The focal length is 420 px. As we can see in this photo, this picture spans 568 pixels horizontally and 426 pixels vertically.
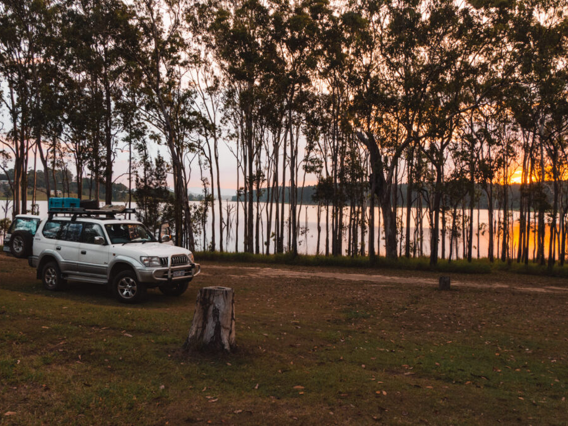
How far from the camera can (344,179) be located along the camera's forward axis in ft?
106

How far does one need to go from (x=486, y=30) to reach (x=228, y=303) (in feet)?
66.9

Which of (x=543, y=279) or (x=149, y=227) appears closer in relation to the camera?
(x=543, y=279)

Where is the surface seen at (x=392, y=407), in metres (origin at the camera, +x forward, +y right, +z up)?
(5.31, 1.36, -2.44)

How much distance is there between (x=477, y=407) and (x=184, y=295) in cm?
871

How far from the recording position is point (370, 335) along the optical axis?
8.84m

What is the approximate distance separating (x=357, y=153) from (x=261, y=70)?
12.4m

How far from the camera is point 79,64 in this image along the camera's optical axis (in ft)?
95.7

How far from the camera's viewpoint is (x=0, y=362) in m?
5.88

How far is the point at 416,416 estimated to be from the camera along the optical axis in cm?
508

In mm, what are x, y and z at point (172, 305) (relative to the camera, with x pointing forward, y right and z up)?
(10780, -2840, -2362)

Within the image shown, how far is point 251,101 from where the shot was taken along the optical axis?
29918 millimetres

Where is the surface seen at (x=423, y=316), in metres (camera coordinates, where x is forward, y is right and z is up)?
(10.93, 3.60, -2.67)

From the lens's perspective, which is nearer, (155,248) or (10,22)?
(155,248)

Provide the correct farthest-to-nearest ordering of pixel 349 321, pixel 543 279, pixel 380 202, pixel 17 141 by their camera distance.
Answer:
pixel 17 141 > pixel 380 202 > pixel 543 279 > pixel 349 321

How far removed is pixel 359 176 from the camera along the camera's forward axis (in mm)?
32960

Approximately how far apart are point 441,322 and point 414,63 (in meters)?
16.1

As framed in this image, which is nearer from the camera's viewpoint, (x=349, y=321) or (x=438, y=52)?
(x=349, y=321)

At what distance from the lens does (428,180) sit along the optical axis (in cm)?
2378

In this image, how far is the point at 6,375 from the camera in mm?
5534

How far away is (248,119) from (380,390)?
27262 millimetres

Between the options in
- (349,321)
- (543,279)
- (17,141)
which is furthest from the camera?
(17,141)

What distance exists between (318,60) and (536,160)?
18534 mm
